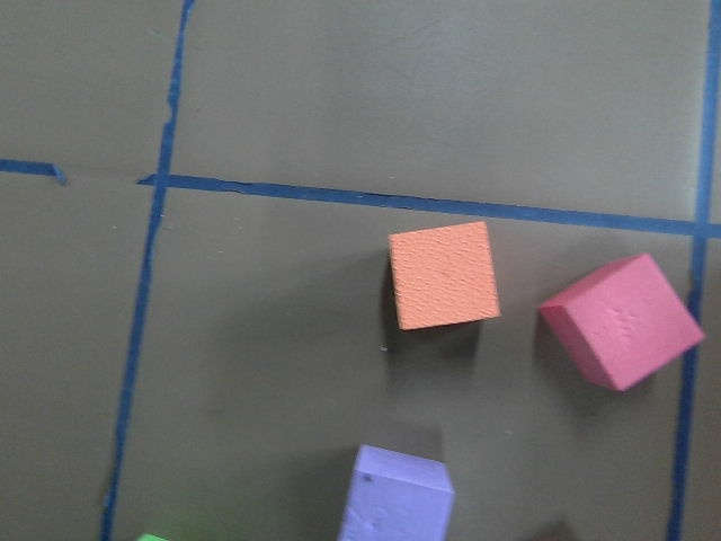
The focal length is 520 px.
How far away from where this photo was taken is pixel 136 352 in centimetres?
39.3

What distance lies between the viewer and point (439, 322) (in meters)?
0.319

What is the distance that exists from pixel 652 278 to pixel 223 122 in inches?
12.53

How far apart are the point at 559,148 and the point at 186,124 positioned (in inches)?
11.10

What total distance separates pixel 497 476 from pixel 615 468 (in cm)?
8.1

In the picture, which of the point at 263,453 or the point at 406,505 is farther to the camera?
the point at 263,453

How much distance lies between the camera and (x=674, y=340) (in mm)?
310

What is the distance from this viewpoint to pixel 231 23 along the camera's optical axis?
407mm

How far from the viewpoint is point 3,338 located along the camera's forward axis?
1.319ft

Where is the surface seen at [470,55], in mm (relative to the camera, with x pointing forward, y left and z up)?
(391, -81, 160)

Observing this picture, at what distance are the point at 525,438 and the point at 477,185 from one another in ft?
0.605

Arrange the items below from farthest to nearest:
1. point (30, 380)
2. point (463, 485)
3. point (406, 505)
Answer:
point (30, 380) > point (463, 485) > point (406, 505)

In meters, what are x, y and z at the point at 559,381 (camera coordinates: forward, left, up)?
(0.368, -0.139, -0.080)

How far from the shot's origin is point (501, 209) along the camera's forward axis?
1.246 feet

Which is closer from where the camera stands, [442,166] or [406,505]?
[406,505]

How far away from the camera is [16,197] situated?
41.0cm

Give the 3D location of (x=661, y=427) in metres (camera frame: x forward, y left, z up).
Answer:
(0.361, -0.208, -0.110)

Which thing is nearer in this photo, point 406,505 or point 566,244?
point 406,505

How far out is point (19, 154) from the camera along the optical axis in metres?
0.412

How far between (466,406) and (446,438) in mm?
27

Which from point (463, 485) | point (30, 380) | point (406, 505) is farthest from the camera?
point (30, 380)

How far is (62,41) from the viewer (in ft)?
1.367

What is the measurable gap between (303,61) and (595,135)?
8.85 inches
